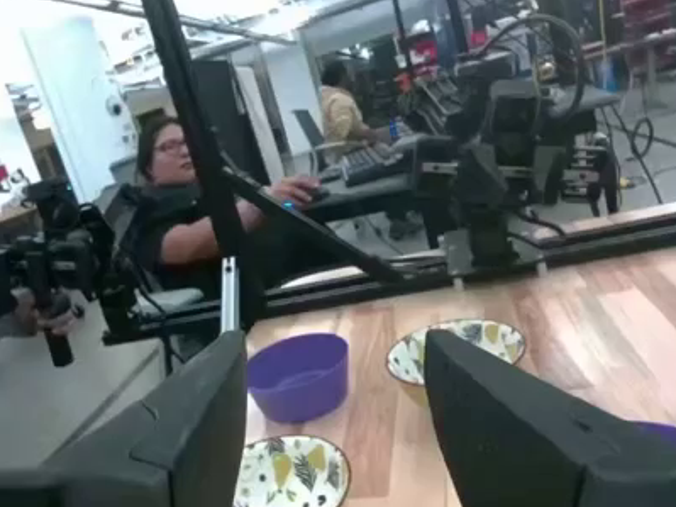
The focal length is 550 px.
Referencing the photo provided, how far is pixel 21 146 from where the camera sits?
411.2 centimetres

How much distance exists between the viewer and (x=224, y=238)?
83.3cm

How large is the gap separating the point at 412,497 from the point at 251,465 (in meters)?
0.13

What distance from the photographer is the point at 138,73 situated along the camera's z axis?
4.30m

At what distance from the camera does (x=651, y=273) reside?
681 millimetres

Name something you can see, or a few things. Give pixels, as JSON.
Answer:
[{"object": "seated person", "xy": [188, 200]}]

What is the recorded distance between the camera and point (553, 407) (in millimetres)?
75

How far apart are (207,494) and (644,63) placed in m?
4.61

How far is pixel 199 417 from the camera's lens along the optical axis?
0.227 feet

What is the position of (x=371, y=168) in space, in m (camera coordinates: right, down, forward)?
(0.079, -0.208, 1.366)

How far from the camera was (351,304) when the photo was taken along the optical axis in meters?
0.83

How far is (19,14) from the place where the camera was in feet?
12.51

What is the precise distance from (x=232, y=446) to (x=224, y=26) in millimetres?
4688

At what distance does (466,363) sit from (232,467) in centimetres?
4.1

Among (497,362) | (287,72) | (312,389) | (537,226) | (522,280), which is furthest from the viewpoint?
(287,72)

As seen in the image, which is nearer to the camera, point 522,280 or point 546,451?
point 546,451

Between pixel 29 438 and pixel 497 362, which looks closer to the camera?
pixel 497 362

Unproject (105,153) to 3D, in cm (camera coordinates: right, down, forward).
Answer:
(-176.5, -76.1, 402.0)
